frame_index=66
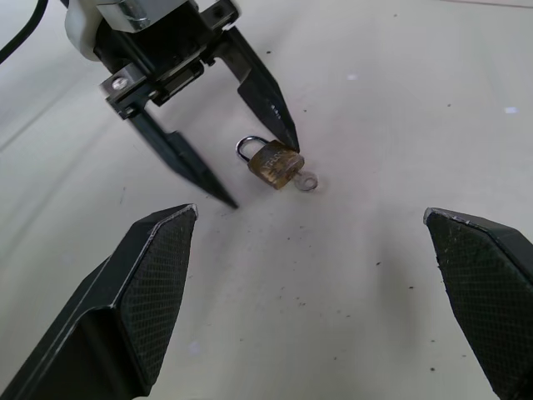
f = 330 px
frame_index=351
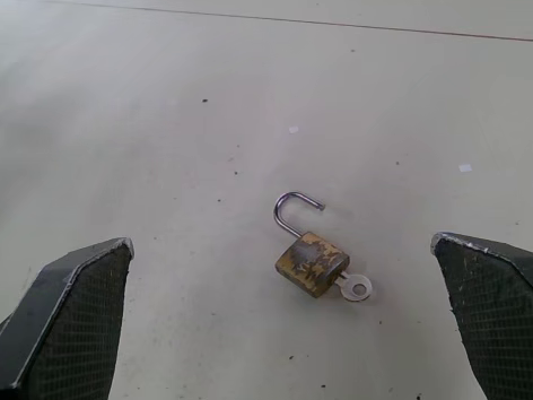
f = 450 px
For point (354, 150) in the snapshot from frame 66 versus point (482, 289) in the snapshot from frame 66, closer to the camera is point (482, 289) in the snapshot from frame 66.
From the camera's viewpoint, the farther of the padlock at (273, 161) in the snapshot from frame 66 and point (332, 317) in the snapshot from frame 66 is the padlock at (273, 161) in the snapshot from frame 66.
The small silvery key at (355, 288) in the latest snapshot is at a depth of 18 cm.
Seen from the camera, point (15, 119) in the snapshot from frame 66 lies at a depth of 26 cm.
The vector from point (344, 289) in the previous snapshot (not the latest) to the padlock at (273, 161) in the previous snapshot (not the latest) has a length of 7 cm.
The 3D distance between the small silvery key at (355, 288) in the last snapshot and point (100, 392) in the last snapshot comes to 12 cm.
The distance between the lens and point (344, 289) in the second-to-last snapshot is 14 cm.
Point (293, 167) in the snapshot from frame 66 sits 17 cm from the camera.
